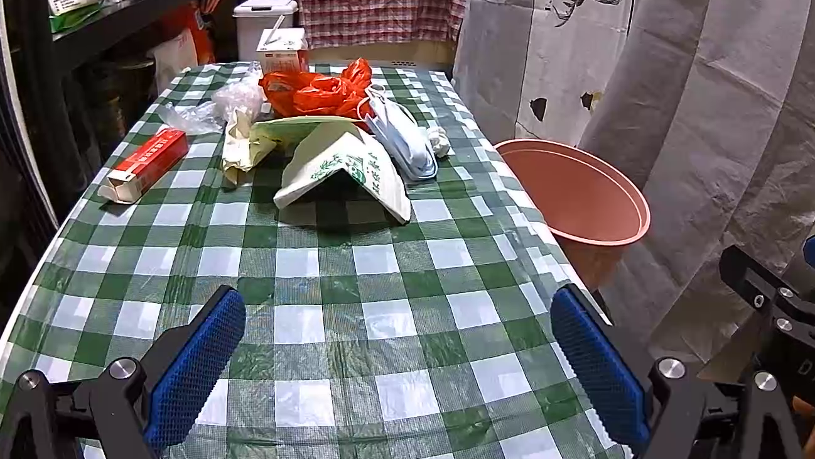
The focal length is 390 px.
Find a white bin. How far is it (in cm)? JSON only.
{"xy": [258, 14], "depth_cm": 105.1}
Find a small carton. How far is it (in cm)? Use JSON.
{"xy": [153, 158], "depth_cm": 33.1}
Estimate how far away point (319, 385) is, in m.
0.20
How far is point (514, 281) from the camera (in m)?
0.29
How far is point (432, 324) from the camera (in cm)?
24.9
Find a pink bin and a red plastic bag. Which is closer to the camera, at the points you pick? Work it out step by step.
Pink bin: at (596, 212), depth ≈ 57.2 cm
Red plastic bag: at (292, 93), depth ≈ 40.2 cm
Depths: 40.2 < 57.2
Closer to the camera: red plastic bag
